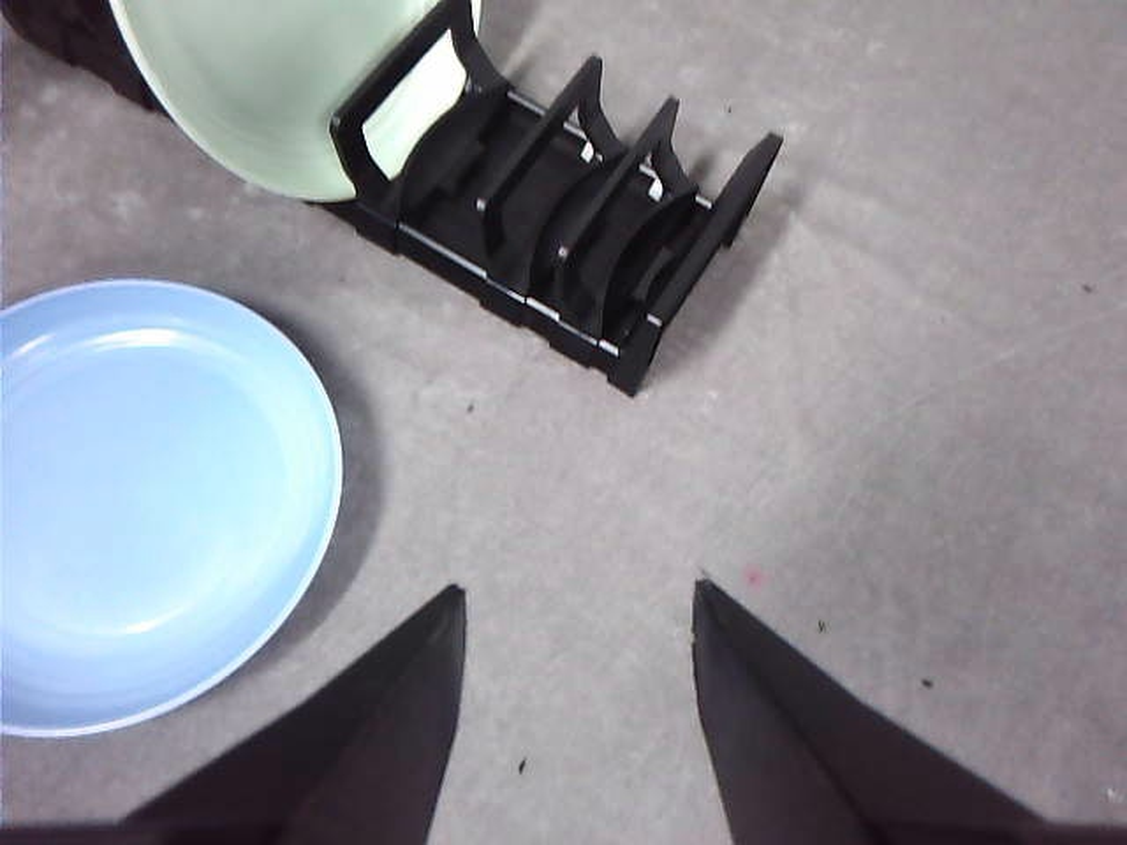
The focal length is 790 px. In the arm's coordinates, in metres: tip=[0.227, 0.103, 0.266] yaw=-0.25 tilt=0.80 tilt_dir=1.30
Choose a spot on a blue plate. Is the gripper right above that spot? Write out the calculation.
Blue plate: pixel (169, 458)
Spot straight below the gripper: (557, 724)
Error right in the picture ≈ -0.180 m
Error up in the picture ≈ 0.112 m
Picture right, in the arm's axes = (cos(yaw), sin(yaw)) = (cos(-0.25), sin(-0.25)) = (0.969, -0.247)
Picture up, in the arm's axes = (-sin(yaw), cos(yaw)) = (0.247, 0.969)
Move = error right × picture right + error up × picture up = -0.180 × (0.969, -0.247) + 0.112 × (0.247, 0.969) = (-0.147, 0.153) m
Goal = tip + move = (0.227, 0.103) + (-0.147, 0.153) = (0.080, 0.256) m
Length of the move = √((-0.147)² + 0.153²) = 0.212 m
Lined up (within 0.02 m)? 0.212 ≥ 0.02, so no
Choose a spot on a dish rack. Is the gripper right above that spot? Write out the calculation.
Dish rack: pixel (581, 233)
Spot straight below the gripper: (557, 724)
Error right in the picture ≈ 0.006 m
Error up in the picture ≈ 0.201 m
Picture right, in the arm's axes = (cos(yaw), sin(yaw)) = (cos(-0.25), sin(-0.25)) = (0.969, -0.247)
Picture up, in the arm's axes = (-sin(yaw), cos(yaw)) = (0.247, 0.969)
Move = error right × picture right + error up × picture up = 0.006 × (0.969, -0.247) + 0.201 × (0.247, 0.969) = (0.055, 0.193) m
Goal = tip + move = (0.227, 0.103) + (0.055, 0.193) = (0.282, 0.296) m
Length of the move = √(0.055² + 0.193²) = 0.201 m
Lined up (within 0.02 m)? 0.201 ≥ 0.02, so no
